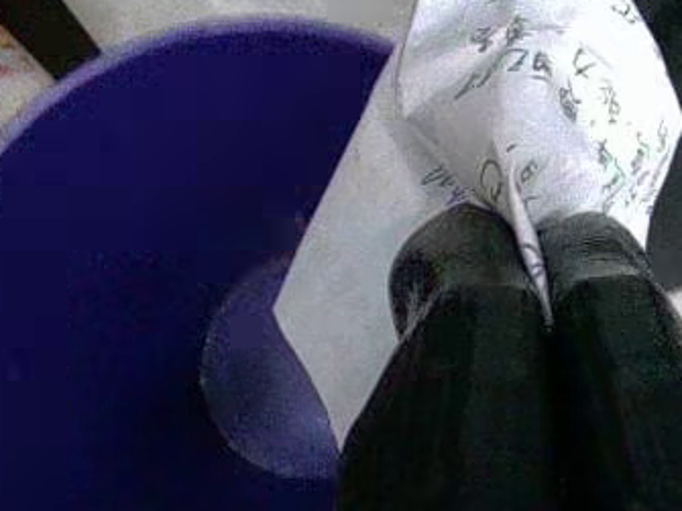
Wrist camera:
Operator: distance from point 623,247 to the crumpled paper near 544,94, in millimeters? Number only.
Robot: 25
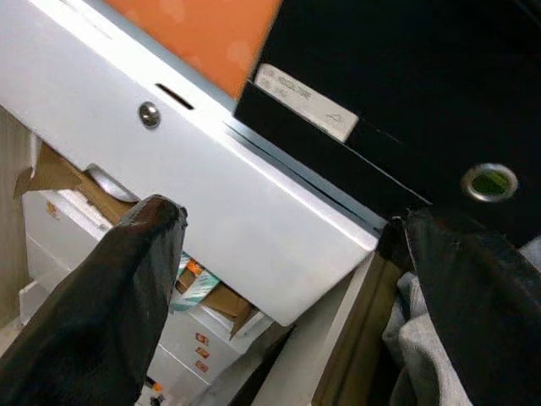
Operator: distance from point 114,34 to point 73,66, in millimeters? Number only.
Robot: 48
